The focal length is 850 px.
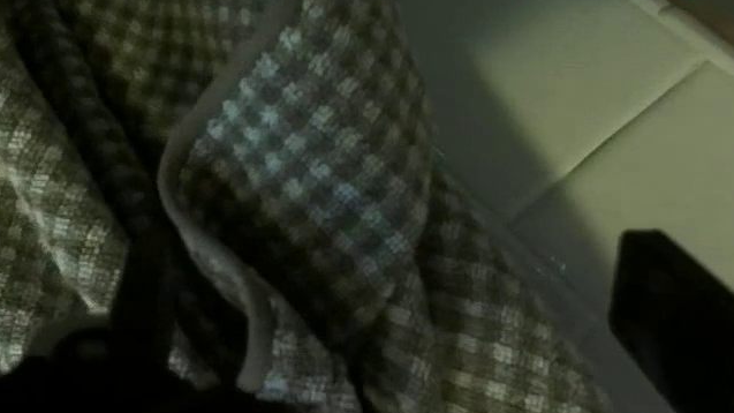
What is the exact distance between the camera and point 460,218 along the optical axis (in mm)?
218

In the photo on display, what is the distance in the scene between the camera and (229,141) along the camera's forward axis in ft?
0.636

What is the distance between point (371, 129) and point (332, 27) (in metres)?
0.024

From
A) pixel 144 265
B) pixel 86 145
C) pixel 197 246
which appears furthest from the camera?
pixel 86 145

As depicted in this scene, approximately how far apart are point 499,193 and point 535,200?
0.044ft

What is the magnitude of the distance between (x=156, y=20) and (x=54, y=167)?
7.5 centimetres

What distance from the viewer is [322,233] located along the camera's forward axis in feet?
0.636

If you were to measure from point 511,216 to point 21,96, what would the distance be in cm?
20.1

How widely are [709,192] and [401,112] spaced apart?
0.607 ft

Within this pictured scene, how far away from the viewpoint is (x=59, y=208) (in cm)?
19.0

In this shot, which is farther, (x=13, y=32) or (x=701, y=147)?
(x=701, y=147)

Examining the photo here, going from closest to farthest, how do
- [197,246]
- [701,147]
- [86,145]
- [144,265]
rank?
1. [144,265]
2. [197,246]
3. [86,145]
4. [701,147]

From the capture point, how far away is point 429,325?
20.2 centimetres

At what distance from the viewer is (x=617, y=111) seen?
0.350m

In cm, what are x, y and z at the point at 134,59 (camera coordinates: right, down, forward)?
(-7.0, -4.4, 24.5)

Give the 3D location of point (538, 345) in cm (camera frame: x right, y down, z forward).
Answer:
(3.9, 3.2, 20.8)

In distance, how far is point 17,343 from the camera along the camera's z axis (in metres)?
0.201

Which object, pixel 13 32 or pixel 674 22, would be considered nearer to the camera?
pixel 13 32

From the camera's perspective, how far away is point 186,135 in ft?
0.639

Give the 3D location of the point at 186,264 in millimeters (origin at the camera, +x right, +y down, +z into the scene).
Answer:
(-44, 14, 203)

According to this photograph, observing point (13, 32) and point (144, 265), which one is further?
point (13, 32)

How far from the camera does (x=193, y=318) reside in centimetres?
20.3

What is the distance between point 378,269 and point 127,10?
0.389ft
